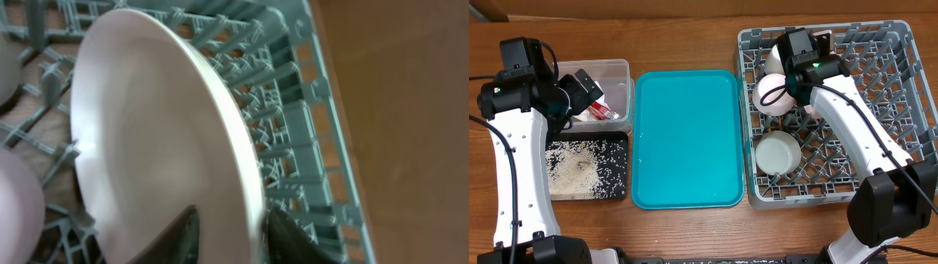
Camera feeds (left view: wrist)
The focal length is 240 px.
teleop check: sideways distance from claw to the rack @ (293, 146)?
Right 10cm.
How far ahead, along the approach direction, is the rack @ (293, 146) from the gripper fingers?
27cm.
